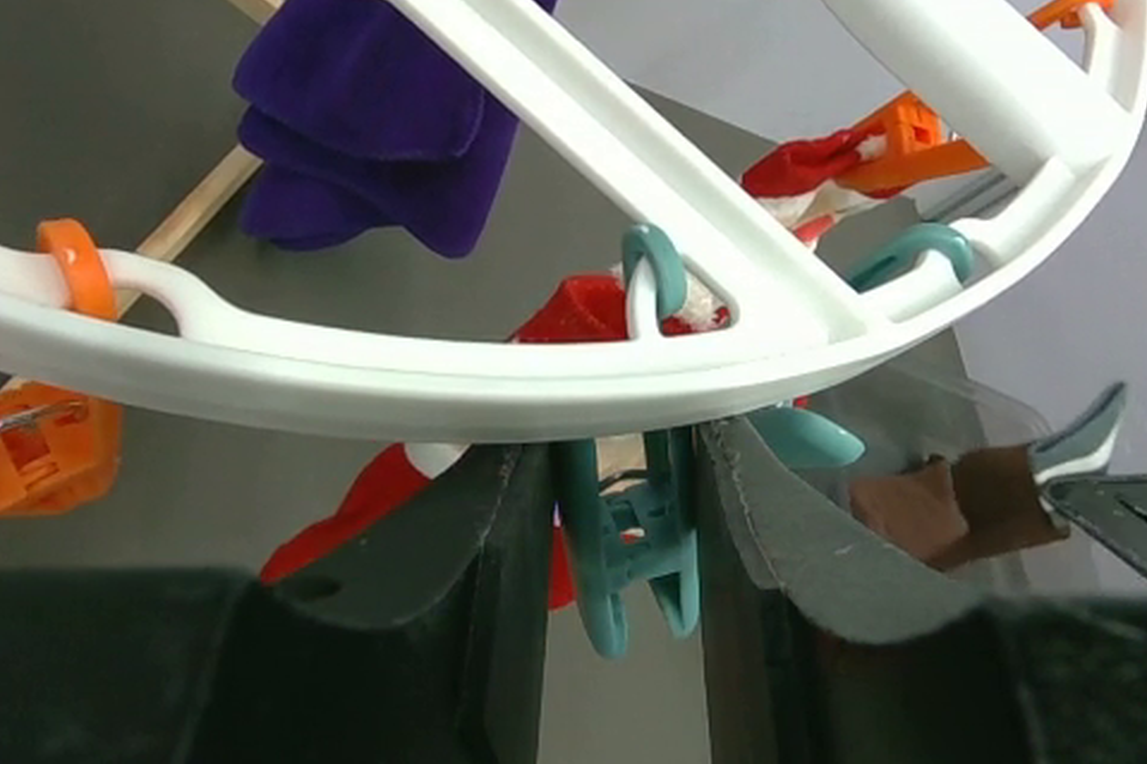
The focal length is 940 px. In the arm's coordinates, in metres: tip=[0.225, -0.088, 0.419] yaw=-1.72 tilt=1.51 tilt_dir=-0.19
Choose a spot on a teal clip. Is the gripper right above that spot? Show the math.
Teal clip: at (630, 542)
Going straight down, the gripper lands at: (623, 411)
Error right in the image ≈ -0.001 m
Error up in the image ≈ -0.023 m
Image right, in the arm's axes = (cos(yaw), sin(yaw)) = (cos(-1.72), sin(-1.72)) = (-0.149, -0.989)
Image up, in the arm's axes = (-sin(yaw), cos(yaw)) = (0.989, -0.149)
Move = error right * image right + error up * image up = -0.001 * (-0.149, -0.989) + (-0.023) * (0.989, -0.149) = (-0.023, 0.004) m
Goal = tip + move = (0.225, -0.088) + (-0.023, 0.004) = (0.202, -0.084) m
Distance to move = sqrt((-0.023)^2 + 0.004^2) = 0.023 m
Lined up (within 0.02 m)? 0.023 >= 0.02, so no
